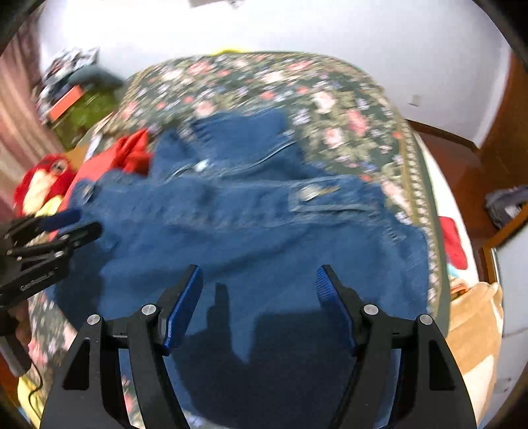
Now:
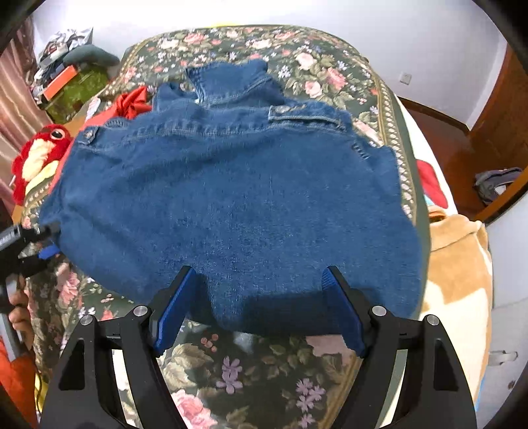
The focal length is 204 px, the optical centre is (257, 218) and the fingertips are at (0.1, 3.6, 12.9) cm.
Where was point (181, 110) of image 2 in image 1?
[185, 191]
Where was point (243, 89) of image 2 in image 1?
[259, 157]
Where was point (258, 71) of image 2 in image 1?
[277, 133]
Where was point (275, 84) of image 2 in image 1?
[295, 147]
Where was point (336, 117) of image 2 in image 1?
[370, 200]
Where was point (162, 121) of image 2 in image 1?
[164, 203]
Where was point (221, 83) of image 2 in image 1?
[233, 146]
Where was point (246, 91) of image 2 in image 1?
[262, 161]
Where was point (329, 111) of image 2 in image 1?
[362, 193]
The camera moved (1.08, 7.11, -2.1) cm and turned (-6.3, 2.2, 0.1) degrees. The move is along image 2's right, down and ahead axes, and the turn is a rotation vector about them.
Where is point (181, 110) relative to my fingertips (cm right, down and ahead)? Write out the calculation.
In image 1: (185, 191)
Lens distortion: too large to triangulate
Depth by eye: about 18.8 cm
Right of the camera: about -8.2 cm
Down from the camera: about -11.6 cm
From the fingertips = (right, down, depth) - fingertips = (-8.2, -11.6, 18.8) - (0.1, 3.6, 12.9) = (-8.3, -15.2, 5.9) cm
Between the fingers? no
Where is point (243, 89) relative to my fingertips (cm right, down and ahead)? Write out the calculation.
In image 1: (259, 157)
Lens distortion: too large to triangulate
Depth by eye: about 20.6 cm
Right of the camera: about -1.7 cm
Down from the camera: about -15.2 cm
From the fingertips = (right, down, depth) - fingertips = (-1.7, -15.2, 20.6) - (0.1, 3.6, 12.9) = (-1.8, -18.8, 7.7) cm
Between the fingers? no
